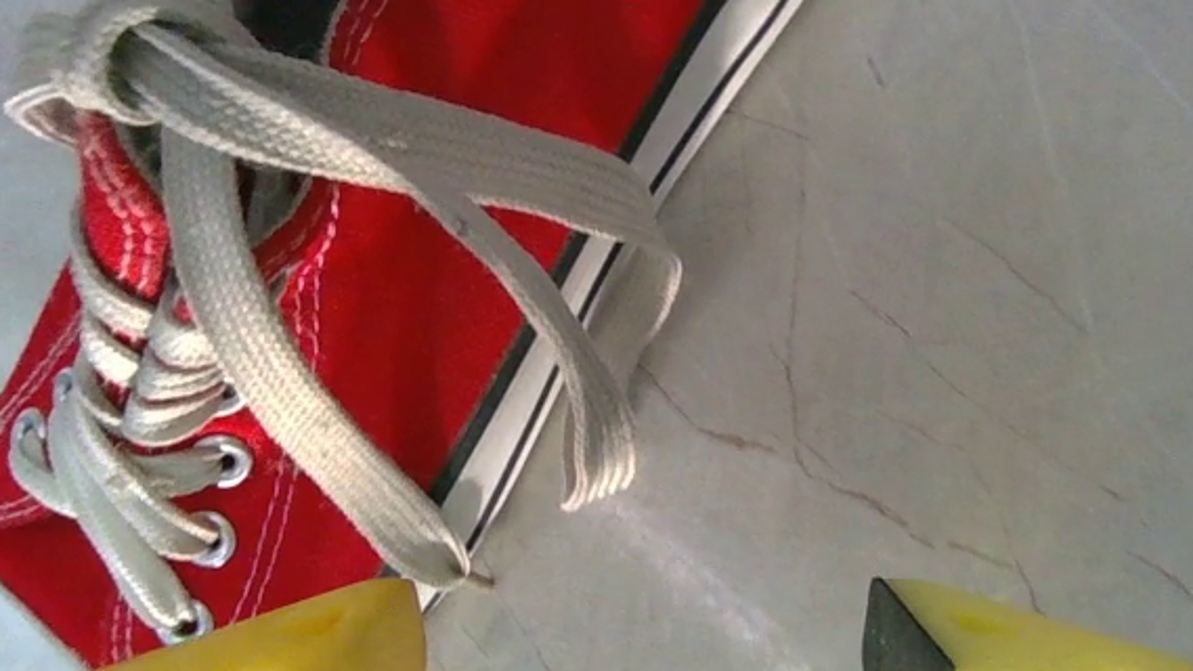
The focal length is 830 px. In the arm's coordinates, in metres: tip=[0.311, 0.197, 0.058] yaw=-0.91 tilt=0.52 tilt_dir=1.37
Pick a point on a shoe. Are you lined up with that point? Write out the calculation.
Shoe: pixel (386, 91)
Going straight down, the gripper lands at: (742, 506)
Offset right in the image ≈ -0.025 m
Offset up in the image ≈ 0.060 m
Image right, in the arm's axes = (cos(yaw), sin(yaw)) = (cos(-0.91), sin(-0.91)) = (0.614, -0.790)
Image up, in the arm's axes = (-sin(yaw), cos(yaw)) = (0.790, 0.614)
Move = offset right * image right + offset up * image up = -0.025 * (0.614, -0.790) + 0.060 * (0.790, 0.614) = (0.032, 0.057) m
Goal = tip + move = (0.311, 0.197) + (0.032, 0.057) = (0.343, 0.254) m
Distance to move = sqrt(0.032^2 + 0.057^2) = 0.065 m
Lined up (within 0.02 m)? 0.065 >= 0.02, so no
